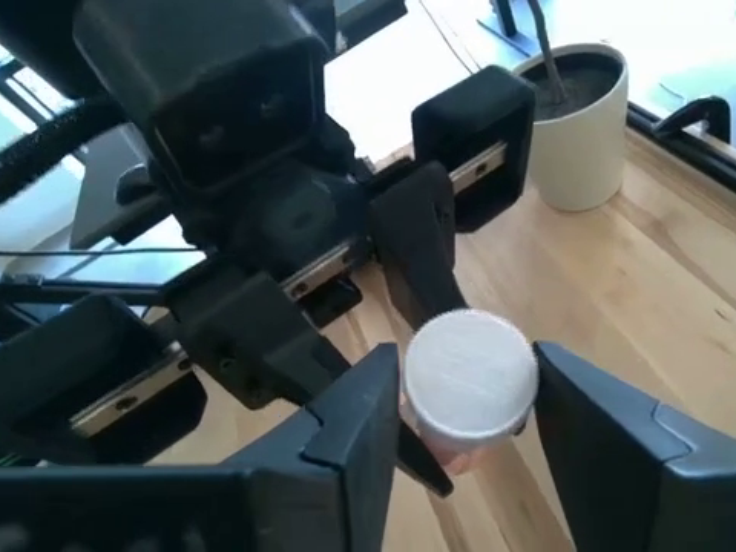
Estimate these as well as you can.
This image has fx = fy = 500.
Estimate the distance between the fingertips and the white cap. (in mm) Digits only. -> 7
